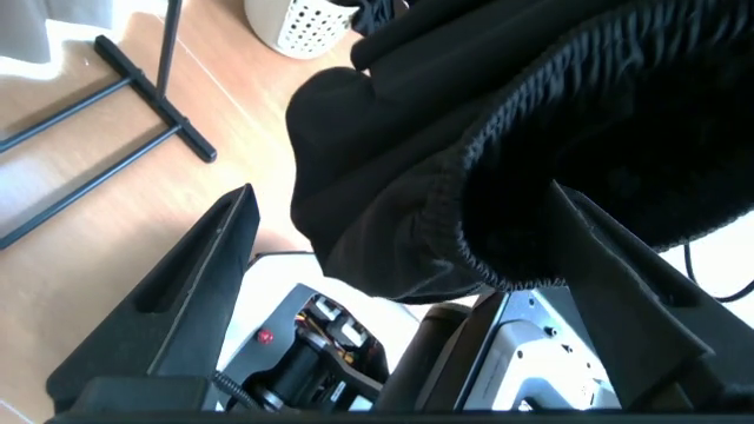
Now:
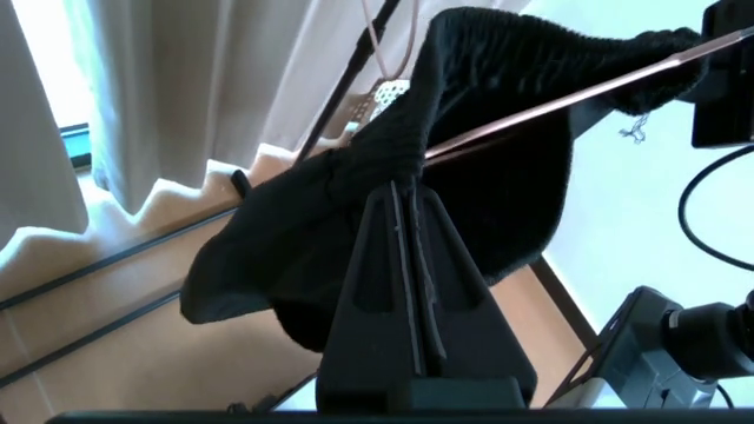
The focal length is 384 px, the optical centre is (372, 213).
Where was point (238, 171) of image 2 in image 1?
[101, 37]
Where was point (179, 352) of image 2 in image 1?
[91, 266]
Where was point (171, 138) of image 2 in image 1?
out of view
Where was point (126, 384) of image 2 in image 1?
[33, 312]
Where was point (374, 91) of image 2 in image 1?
out of view
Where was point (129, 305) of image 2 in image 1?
[1, 226]
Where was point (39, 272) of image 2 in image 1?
out of view
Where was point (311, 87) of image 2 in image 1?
out of view
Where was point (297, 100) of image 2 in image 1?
out of view
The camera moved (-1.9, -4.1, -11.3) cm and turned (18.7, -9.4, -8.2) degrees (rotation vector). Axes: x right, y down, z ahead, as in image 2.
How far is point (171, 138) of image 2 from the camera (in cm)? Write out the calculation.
In image 1: out of view, so can't triangulate
Estimated depth ≈ 91.6 cm
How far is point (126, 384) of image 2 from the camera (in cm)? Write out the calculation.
In image 1: (33, 312)
Lens distortion: small
Corrected for the turn = (33, 312) rotated by (-18.7, 9.4, 8.2) degrees = (82, 391)
Parallax in x = 82 - 126 = -44 px
Pixels from centre = 82 - 372 = -290 px
Depth = (focal length * move right - pixels from centre * move ahead) / parallax = (384 * (-1.9) - (-290) * (-11.3)) / (-44) = (-729.6 - 3277) / (-44) = -4006.6 / (-44) = 91.1 cm
